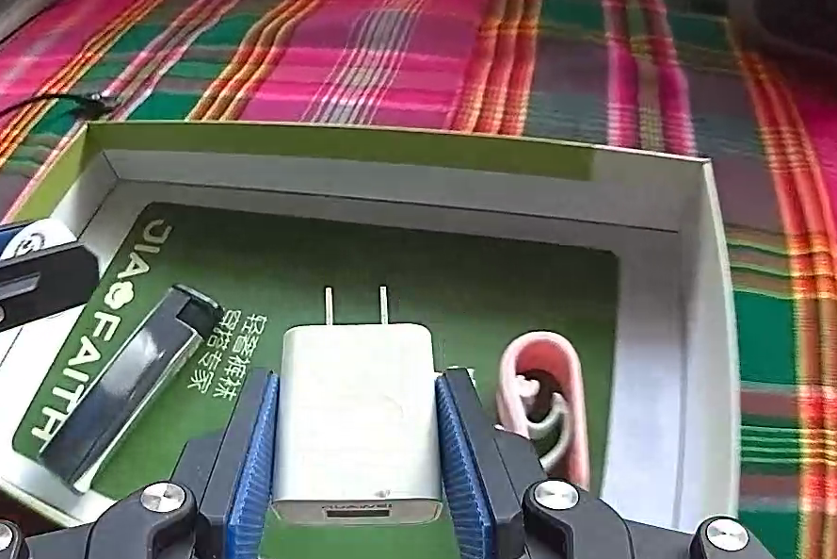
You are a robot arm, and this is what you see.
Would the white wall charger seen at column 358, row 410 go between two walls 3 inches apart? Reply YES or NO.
YES
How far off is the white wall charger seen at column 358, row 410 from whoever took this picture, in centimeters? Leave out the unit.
11.1
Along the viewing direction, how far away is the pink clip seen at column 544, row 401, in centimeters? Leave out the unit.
14.3
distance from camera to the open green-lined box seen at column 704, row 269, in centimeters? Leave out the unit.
14.6
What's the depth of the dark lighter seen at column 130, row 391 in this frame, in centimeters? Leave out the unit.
17.1
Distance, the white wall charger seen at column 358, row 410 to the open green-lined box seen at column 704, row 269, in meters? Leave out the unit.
0.110
